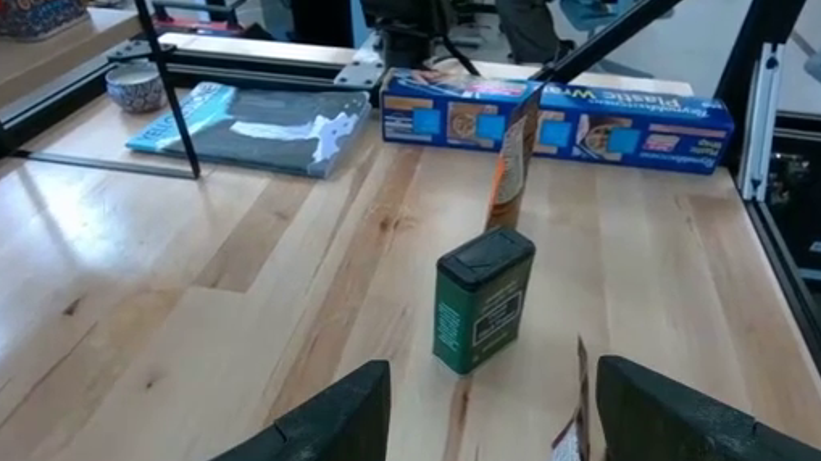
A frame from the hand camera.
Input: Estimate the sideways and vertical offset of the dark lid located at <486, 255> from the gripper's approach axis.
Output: right 0.6in / down 1.2in
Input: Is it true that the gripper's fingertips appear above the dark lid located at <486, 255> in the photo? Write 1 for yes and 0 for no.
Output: 0
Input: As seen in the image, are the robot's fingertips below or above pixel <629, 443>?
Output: above
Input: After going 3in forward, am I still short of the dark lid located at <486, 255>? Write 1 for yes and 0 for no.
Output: 1
